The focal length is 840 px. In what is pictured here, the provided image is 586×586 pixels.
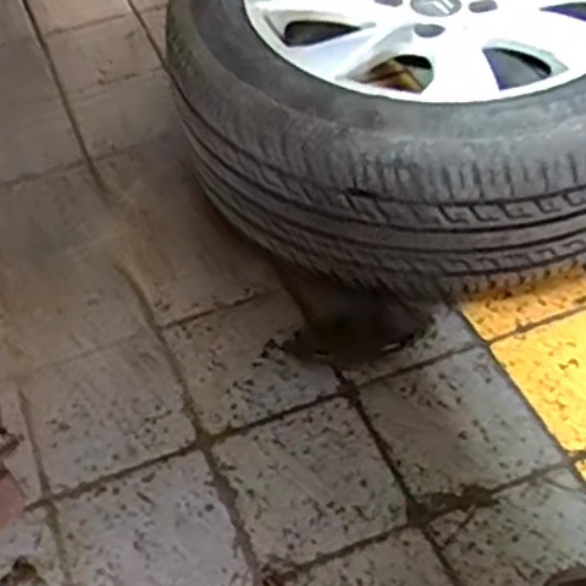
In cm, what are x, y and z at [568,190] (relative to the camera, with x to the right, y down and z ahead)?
(25.6, -9.5, 80.3)

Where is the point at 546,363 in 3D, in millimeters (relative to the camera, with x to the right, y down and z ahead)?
(256, 72, 863)

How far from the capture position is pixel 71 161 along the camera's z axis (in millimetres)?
1097

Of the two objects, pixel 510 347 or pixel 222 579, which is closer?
pixel 222 579

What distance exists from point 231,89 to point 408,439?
383 mm

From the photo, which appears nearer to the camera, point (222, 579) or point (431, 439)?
point (222, 579)

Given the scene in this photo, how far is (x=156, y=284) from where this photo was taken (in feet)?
3.12

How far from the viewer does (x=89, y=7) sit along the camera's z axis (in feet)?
4.40

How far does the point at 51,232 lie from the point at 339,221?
1.240 ft

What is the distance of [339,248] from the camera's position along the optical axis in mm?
874

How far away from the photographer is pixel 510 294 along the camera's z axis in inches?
36.11

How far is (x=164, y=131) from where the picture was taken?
44.10 inches

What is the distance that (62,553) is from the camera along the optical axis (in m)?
0.74

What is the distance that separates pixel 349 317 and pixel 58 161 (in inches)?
18.12

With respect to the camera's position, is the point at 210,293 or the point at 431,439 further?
the point at 210,293

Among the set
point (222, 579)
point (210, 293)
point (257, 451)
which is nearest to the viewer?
point (222, 579)

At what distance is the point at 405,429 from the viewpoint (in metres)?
0.82

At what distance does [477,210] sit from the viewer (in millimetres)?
798

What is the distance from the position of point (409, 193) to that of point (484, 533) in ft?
1.03

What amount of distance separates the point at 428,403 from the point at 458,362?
0.06 metres

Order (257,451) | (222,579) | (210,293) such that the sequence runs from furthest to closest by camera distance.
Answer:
(210,293)
(257,451)
(222,579)

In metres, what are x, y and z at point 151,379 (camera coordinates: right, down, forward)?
(-0.146, 0.089, 0.862)

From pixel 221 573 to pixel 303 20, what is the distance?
59.2 centimetres
